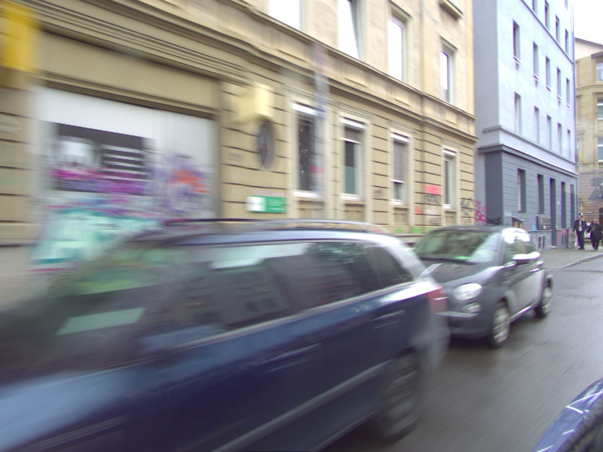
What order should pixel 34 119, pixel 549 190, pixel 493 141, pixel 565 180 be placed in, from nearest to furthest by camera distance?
1. pixel 34 119
2. pixel 493 141
3. pixel 549 190
4. pixel 565 180

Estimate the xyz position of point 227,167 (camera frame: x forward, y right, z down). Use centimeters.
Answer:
(657, -133, -100)

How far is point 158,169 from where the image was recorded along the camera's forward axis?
5937 millimetres

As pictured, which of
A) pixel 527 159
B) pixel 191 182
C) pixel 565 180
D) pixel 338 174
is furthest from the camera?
pixel 565 180

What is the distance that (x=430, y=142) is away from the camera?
39.0 feet

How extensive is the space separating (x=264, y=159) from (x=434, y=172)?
6.77m

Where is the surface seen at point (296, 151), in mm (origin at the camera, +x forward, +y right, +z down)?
(7830, -113, -1495)

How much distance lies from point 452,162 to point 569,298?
657 cm

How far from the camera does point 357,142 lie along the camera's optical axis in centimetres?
973

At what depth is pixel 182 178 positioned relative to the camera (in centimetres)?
624

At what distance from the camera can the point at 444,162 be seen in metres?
12.6

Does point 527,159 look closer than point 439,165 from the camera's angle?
No

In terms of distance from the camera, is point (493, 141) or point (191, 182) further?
point (493, 141)

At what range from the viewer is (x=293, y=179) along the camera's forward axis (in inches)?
308

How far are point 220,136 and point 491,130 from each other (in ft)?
46.1

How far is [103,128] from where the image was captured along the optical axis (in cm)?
534

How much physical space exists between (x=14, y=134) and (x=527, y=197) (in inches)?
783

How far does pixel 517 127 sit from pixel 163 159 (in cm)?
1800

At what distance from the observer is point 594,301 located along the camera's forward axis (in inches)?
300

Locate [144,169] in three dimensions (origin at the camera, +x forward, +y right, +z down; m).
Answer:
(5.76, -2.48, -0.86)

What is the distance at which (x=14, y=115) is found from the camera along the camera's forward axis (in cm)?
439

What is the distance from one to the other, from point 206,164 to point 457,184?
9932mm

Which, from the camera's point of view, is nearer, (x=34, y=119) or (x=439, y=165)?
(x=34, y=119)
